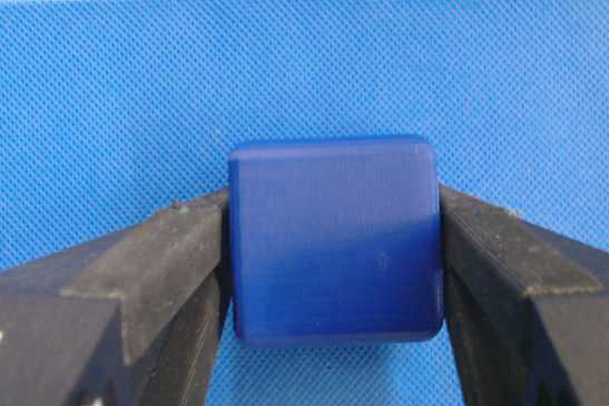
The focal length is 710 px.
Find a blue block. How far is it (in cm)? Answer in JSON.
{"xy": [334, 238], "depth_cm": 13.8}
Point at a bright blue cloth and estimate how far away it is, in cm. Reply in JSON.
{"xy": [539, 80], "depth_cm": 18.1}
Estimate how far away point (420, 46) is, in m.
0.181
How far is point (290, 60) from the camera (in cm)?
18.1
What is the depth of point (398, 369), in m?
0.177
